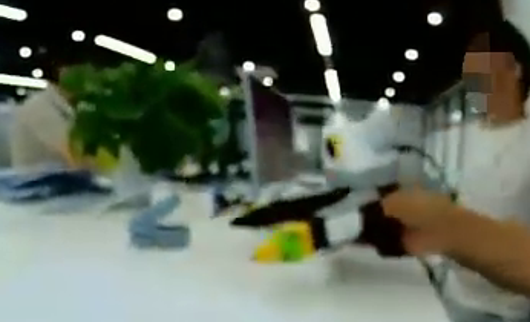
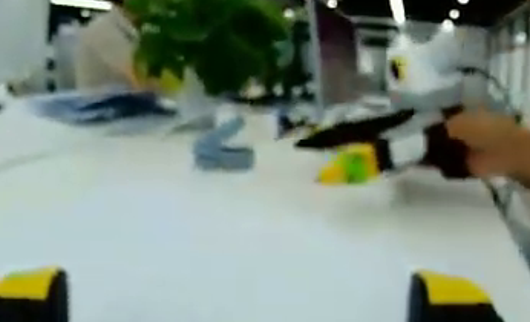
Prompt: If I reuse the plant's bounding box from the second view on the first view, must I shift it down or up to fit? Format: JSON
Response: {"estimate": "down"}

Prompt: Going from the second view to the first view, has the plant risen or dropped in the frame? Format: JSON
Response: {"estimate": "dropped"}

